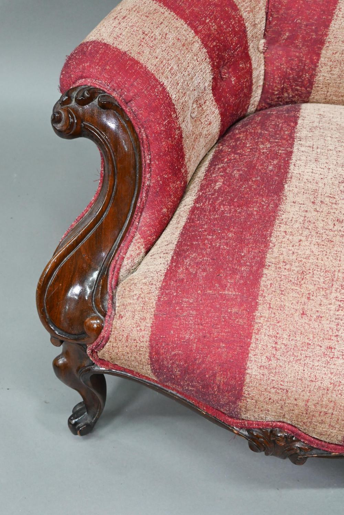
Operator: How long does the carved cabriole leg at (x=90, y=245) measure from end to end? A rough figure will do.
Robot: 2 feet
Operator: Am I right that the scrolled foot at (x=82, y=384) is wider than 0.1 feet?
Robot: yep
